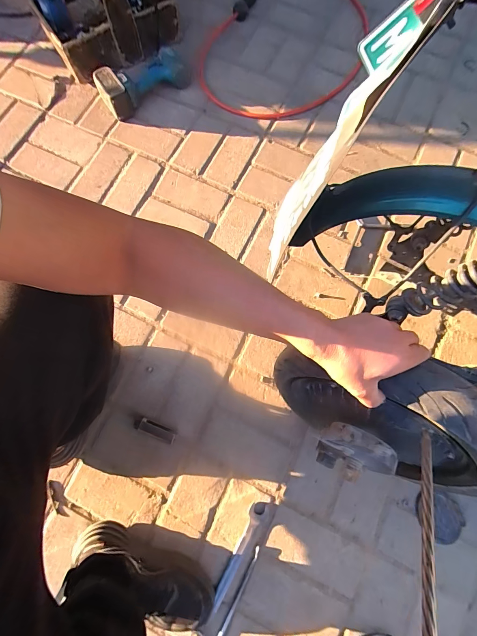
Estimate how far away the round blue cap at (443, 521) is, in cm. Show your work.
Edge pixels: (441, 491), (441, 544)
Physical size across the line of sight ≈ 10.4 cm
Size in the image = 544 - 491 = 53 px
Focal length ≈ 310 px
Distance from the camera = focal length × physical size / size in the image = 310 × 10.4 / 53 = 60.8 cm
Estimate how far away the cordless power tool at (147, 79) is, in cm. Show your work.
Edge pixels: (102, 100), (182, 56)
Physical size across the line of sight ≈ 25.1 cm
Size in the image = √((182 - 102)² + (100 - 56)²) = 91 px
Distance from the camera = focal length × physical size / size in the image = 310 × 25.1 / 91 = 85.5 cm
